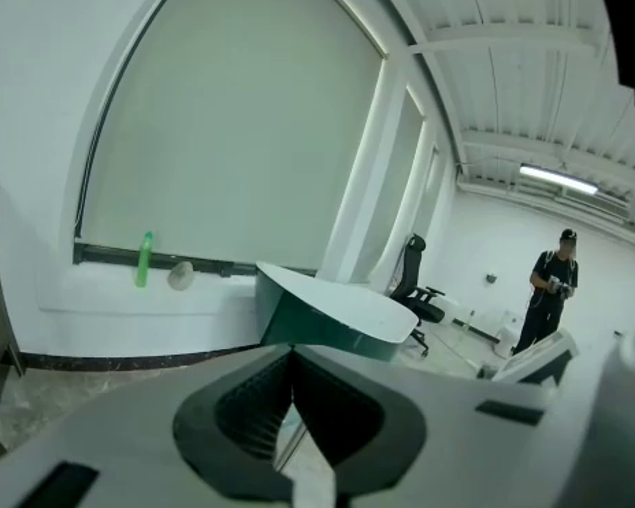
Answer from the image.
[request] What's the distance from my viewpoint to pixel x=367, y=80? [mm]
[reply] approximately 1368 mm
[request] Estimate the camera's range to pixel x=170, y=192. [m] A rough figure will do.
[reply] approximately 0.76 m
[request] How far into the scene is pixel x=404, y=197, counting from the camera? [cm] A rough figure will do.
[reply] approximately 231 cm
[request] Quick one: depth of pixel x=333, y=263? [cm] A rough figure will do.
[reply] approximately 163 cm
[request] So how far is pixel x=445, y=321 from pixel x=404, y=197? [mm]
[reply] approximately 2655 mm
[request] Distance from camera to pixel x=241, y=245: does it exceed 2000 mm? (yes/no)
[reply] no
